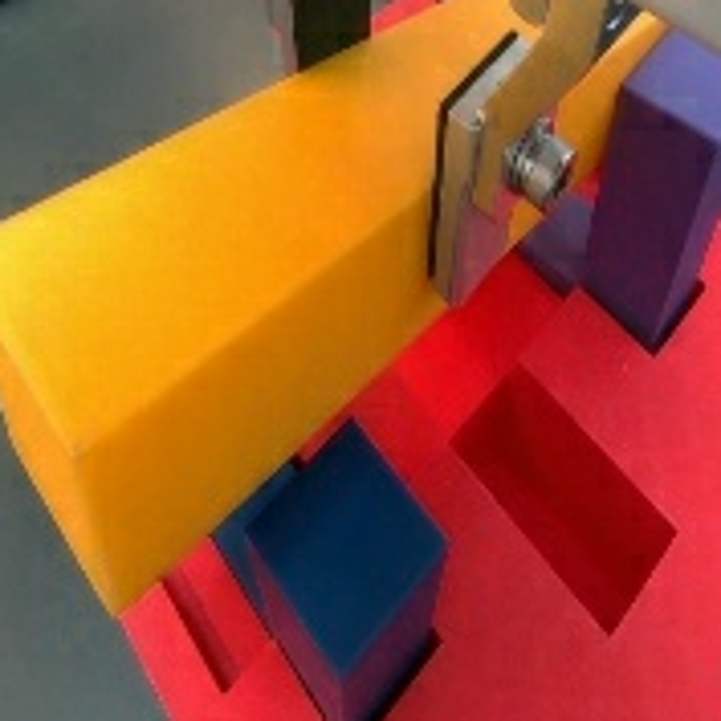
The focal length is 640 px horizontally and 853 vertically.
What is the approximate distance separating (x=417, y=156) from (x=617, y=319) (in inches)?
4.76

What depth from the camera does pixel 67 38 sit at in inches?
14.44

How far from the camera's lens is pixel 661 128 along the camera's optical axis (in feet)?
0.559

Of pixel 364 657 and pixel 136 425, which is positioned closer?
pixel 136 425

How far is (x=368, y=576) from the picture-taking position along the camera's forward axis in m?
0.126

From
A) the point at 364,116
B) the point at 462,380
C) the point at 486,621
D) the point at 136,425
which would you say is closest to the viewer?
the point at 136,425

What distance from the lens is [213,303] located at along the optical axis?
0.095 metres

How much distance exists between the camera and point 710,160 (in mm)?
164

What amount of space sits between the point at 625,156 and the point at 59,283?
0.157m

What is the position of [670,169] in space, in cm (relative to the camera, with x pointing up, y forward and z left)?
(4.0, 17.4, -8.6)

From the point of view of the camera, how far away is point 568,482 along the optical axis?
0.718 feet

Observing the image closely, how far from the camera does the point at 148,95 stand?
0.346 meters

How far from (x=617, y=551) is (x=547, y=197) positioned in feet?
0.460

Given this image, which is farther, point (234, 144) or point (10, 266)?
point (234, 144)

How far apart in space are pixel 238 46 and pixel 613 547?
28.2cm

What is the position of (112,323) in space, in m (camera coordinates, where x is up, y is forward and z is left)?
(0.004, 0.090, 0.035)

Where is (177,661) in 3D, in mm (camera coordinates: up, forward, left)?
(-61, 172, 49)

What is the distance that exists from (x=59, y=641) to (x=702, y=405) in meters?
0.228

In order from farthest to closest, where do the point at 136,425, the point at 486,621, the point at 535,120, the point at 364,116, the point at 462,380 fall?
1. the point at 462,380
2. the point at 486,621
3. the point at 364,116
4. the point at 535,120
5. the point at 136,425

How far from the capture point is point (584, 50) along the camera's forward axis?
0.312 ft

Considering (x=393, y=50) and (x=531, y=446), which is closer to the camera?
(x=393, y=50)

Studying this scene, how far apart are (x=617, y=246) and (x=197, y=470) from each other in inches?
6.02

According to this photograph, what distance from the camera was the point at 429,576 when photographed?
12.8 centimetres
